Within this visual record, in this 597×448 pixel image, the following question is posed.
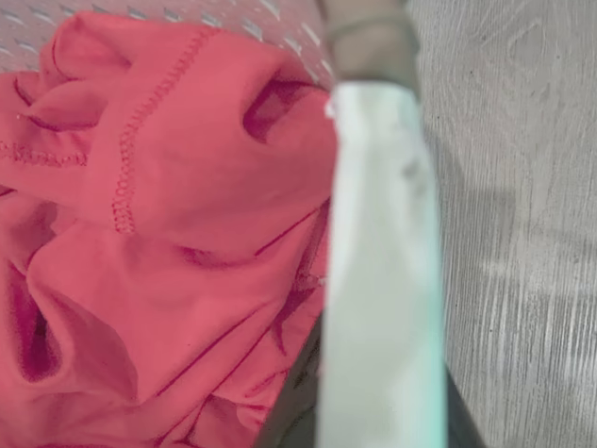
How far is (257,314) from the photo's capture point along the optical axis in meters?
0.141

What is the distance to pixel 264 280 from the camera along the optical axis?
13.6cm

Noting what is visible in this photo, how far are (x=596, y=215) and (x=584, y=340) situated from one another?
94 millimetres

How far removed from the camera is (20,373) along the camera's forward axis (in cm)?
15.8

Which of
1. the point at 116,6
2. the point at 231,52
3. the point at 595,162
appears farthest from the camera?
the point at 595,162

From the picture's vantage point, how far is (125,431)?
154 millimetres

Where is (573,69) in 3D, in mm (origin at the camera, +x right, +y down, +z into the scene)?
(210, -119, 334)

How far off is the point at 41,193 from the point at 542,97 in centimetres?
33.7

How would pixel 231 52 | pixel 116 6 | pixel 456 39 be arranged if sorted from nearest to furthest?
pixel 231 52, pixel 116 6, pixel 456 39

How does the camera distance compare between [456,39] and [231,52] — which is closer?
[231,52]

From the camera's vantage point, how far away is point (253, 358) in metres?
0.149

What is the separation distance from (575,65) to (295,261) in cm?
31.8

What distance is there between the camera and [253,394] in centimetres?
15.1

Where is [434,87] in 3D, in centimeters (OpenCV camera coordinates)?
(10.8, -10.9, 36.4)

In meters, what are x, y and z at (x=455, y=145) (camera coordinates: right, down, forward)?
(0.123, -0.062, 0.356)

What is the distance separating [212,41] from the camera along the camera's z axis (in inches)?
4.93

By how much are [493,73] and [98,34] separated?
304 millimetres

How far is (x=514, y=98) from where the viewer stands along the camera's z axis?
346 mm

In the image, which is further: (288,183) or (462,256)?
(462,256)

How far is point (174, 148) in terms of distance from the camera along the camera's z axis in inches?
4.65

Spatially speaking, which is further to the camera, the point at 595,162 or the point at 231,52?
the point at 595,162

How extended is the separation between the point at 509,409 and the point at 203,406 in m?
0.267

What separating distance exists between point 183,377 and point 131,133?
0.242 feet
